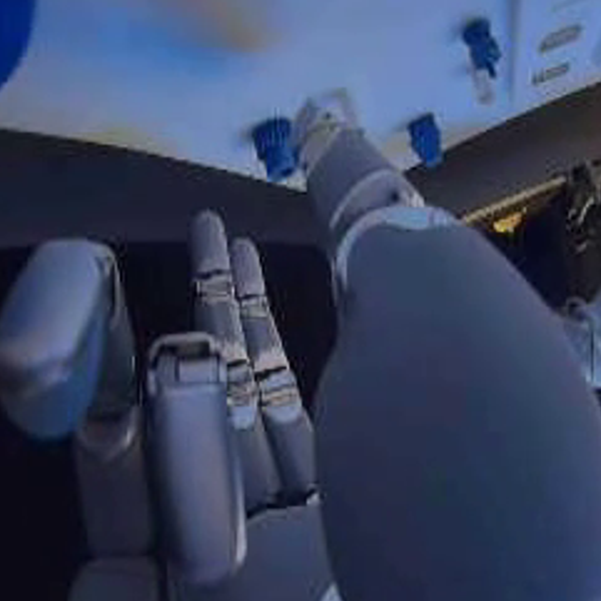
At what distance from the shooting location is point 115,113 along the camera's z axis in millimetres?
115

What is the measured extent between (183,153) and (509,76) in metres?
0.186

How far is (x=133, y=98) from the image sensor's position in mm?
111

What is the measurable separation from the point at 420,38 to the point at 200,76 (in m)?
0.093

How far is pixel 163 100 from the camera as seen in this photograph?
11.9 centimetres

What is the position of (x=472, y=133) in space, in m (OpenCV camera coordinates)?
(0.137, -0.110, 0.236)

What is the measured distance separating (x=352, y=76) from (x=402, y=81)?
31 mm

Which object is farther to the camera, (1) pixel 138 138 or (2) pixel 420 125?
(2) pixel 420 125

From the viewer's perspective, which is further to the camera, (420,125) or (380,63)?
(420,125)

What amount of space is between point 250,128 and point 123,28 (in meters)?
0.082

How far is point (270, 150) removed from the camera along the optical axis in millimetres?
159

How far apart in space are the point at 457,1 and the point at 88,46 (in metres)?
0.133

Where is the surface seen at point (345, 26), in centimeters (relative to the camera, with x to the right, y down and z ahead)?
(1.5, -8.3, 11.0)

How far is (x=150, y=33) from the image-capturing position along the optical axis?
0.088 meters

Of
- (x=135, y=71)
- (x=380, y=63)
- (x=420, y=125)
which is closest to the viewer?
(x=135, y=71)

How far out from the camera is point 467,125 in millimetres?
222

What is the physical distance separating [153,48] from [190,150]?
6.6 cm

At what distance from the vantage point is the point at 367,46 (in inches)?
4.85

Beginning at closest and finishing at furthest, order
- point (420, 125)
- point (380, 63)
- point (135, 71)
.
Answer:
point (135, 71)
point (380, 63)
point (420, 125)

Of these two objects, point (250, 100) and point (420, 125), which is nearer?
point (250, 100)

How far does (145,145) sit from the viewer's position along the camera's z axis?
0.142 metres

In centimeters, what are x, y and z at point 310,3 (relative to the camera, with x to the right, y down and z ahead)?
(0.1, -8.0, 9.7)

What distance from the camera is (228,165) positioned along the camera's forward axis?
18.5cm
